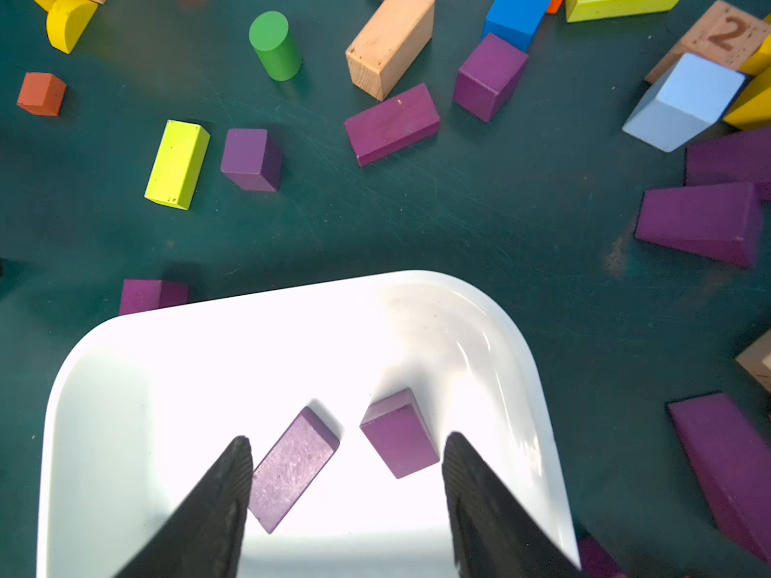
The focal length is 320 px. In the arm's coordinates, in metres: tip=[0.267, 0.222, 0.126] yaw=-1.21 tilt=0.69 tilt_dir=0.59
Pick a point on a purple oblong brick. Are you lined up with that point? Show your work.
Purple oblong brick: pixel (393, 426)
Spot straight below the gripper: (372, 404)
Error right in the picture ≈ 0.013 m
Error up in the picture ≈ -0.008 m
Picture right, in the arm's axes = (cos(yaw), sin(yaw)) = (cos(-1.21), sin(-1.21)) = (0.353, -0.936)
Picture up, in the arm's axes = (-sin(yaw), cos(yaw)) = (0.936, 0.353)
Move = error right × picture right + error up × picture up = 0.013 × (0.353, -0.936) + (-0.008) × (0.936, 0.353) = (-0.003, -0.015) m
New position = tip + move = (0.267, 0.222) + (-0.003, -0.015) = (0.264, 0.207) m
Length of the move = √((-0.003)² + (-0.015)²) = 0.015 m
Lined up (within 0.02 m)? 0.015 < 0.02, so yes
